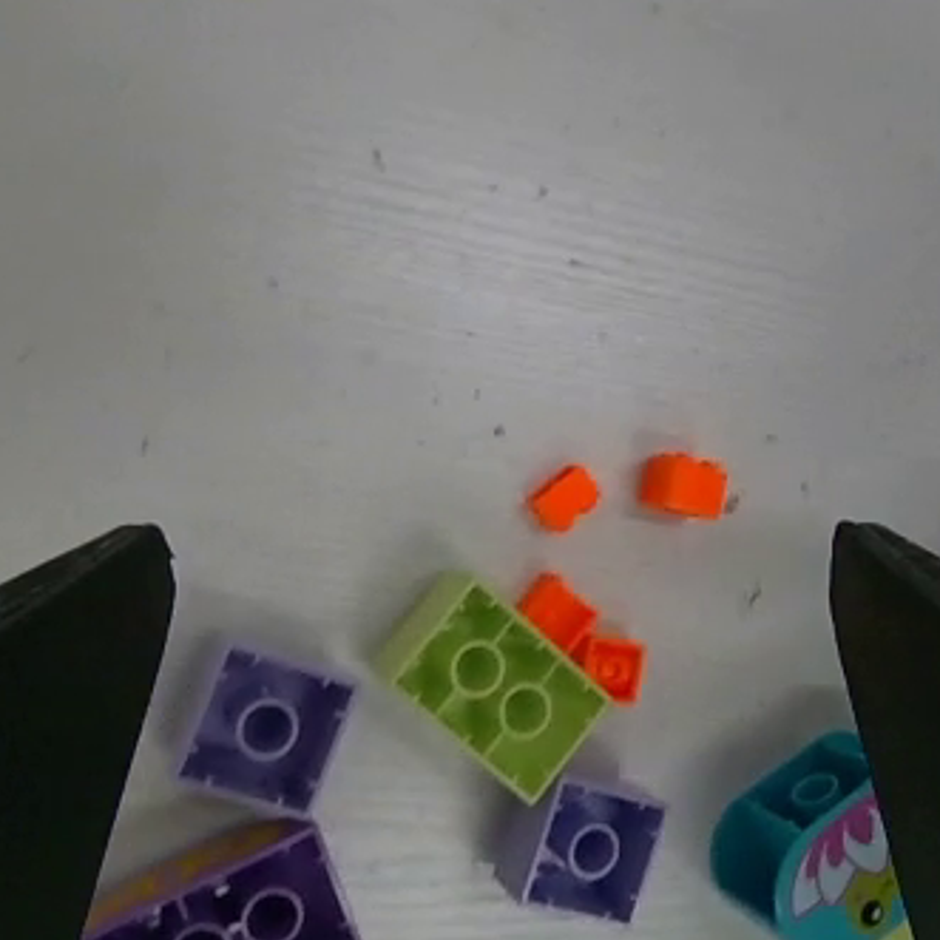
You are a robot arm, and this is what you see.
Please report the distance between the lens and the lime green brick @ [467, 660].
A) 26 cm B) 17 cm C) 61 cm D) 40 cm
-> A)
Check the distance from my fingertips to the orange stud @ [682, 484].
A) 35 cm B) 22 cm C) 14 cm
-> C)
Relative to the hand, does the lime green brick @ [467, 660] fall on the left or right?
A) right B) left
-> B)
